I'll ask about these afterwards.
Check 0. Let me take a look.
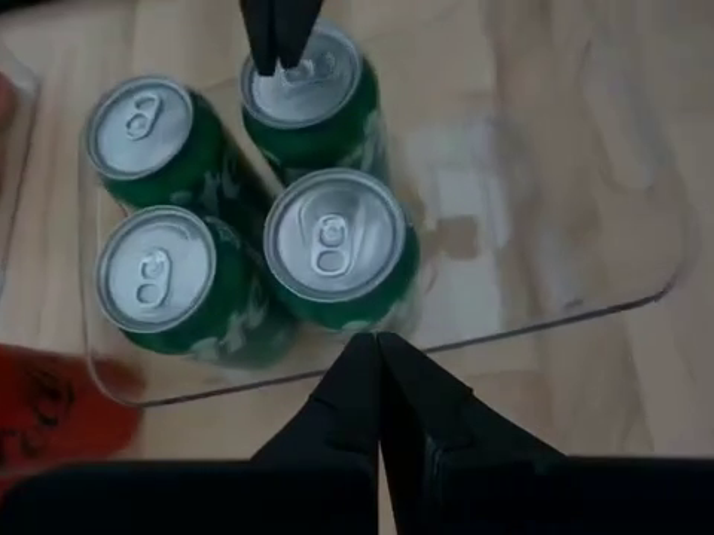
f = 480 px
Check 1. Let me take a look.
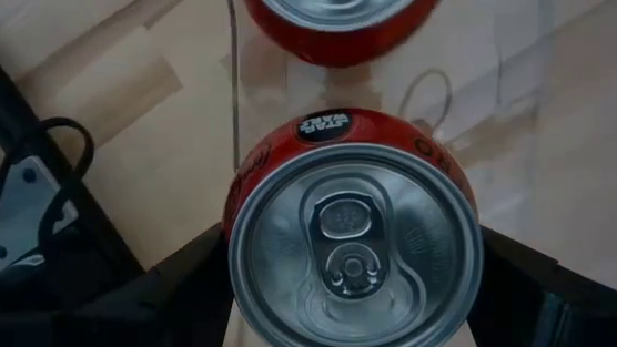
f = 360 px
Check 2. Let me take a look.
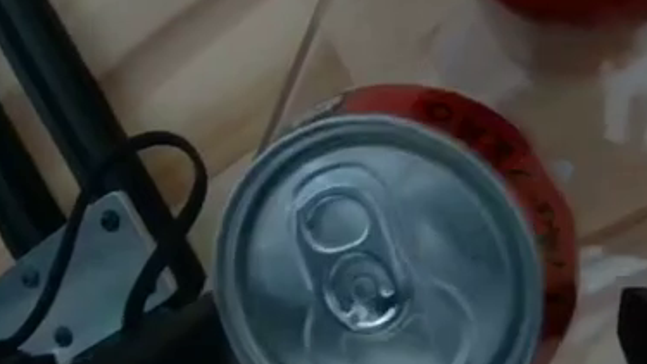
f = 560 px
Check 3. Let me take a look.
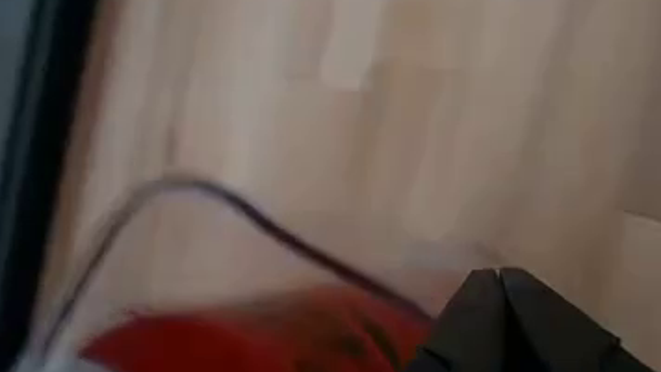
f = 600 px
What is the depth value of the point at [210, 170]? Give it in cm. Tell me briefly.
The camera depth at the point at [210, 170] is 26.0cm.

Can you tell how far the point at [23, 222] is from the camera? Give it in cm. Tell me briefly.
The point at [23, 222] is at a depth of 30.9cm.

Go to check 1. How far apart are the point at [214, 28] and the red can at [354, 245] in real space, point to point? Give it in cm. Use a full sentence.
A string stretched from the point at [214, 28] to the red can at [354, 245] would measure 19.0cm.

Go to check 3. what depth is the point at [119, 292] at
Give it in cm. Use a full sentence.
From where the picture was taken, the point at [119, 292] is about 28.8cm away.

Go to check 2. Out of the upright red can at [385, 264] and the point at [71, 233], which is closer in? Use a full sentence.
Measured from the camera, the closer of the upright red can at [385, 264] and the point at [71, 233] is the upright red can at [385, 264].

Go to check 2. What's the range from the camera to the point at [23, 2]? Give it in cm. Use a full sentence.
The distance from the camera to the point at [23, 2] is 25.1cm.

